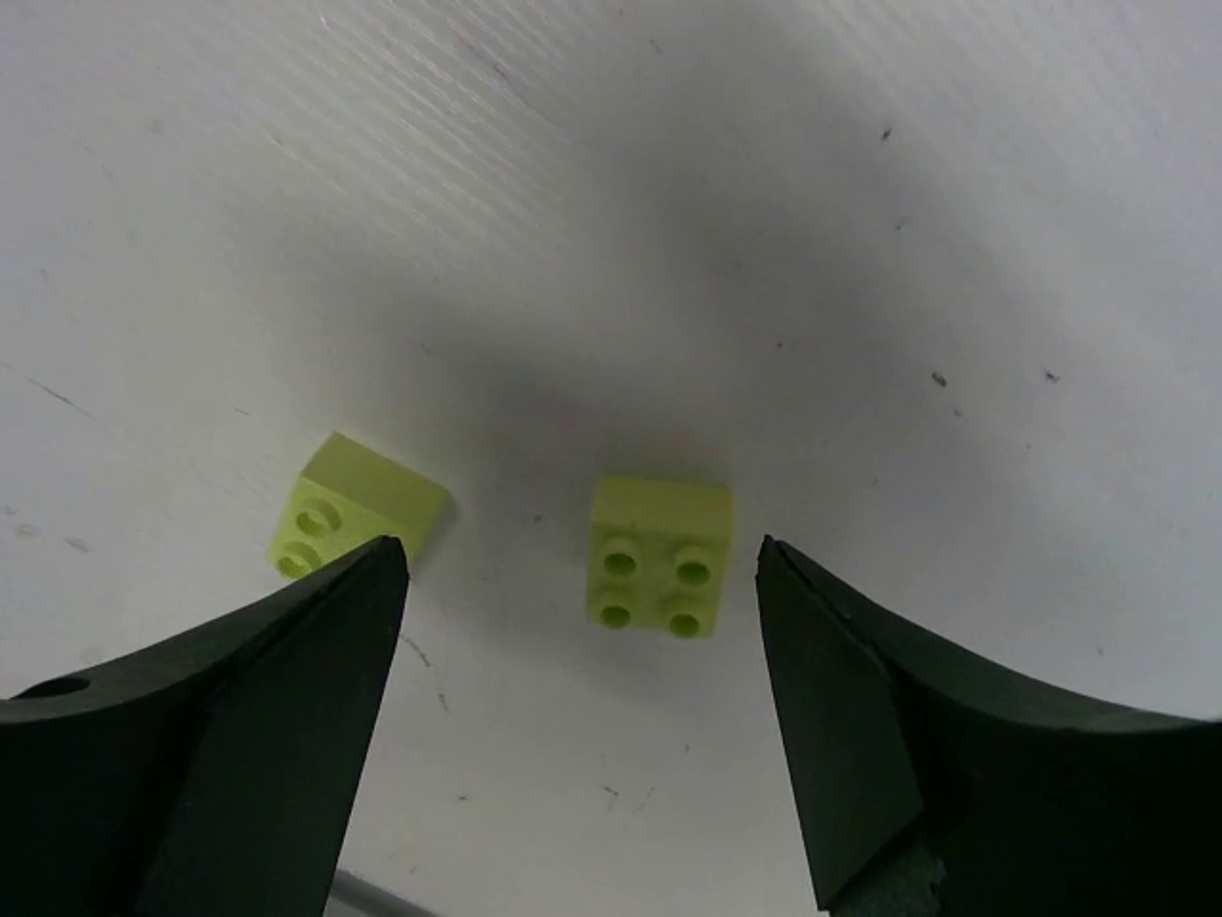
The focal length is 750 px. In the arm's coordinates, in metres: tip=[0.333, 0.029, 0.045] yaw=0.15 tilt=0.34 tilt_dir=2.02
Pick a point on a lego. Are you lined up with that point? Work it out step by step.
Lego: pixel (659, 533)
Where the gripper would land: (597, 474)
Gap right in the image ~ 0.015 m
Gap up in the image ~ -0.006 m
Image right, in the arm's axes = (cos(yaw), sin(yaw)) = (cos(0.15), sin(0.15)) = (0.989, 0.149)
Image up, in the arm's axes = (-sin(yaw), cos(yaw)) = (-0.149, 0.989)
Move = gap right * image right + gap up * image up = 0.015 * (0.989, 0.149) + (-0.006) * (-0.149, 0.989) = (0.016, -0.004) m
Goal = tip + move = (0.333, 0.029) + (0.016, -0.004) = (0.349, 0.025) m
Distance to move = sqrt(0.016**2 + (-0.004)**2) = 0.016 m
Lined up (within 0.02 m)? 0.016 < 0.02, so yes
